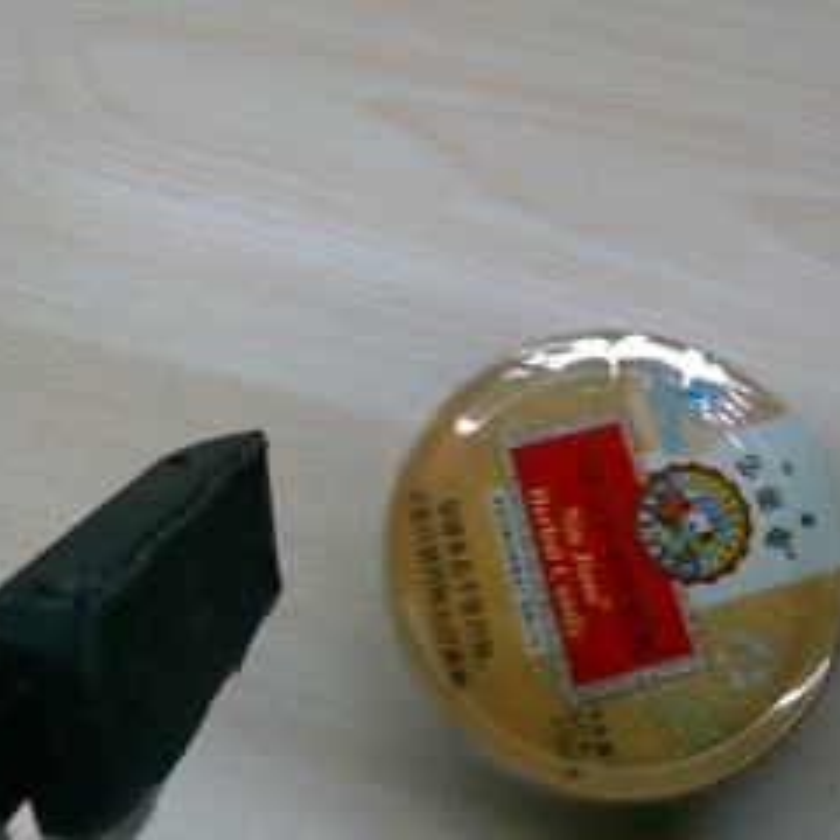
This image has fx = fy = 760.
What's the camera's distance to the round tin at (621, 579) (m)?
approximately 0.112 m
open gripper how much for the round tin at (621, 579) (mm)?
approximately 68 mm
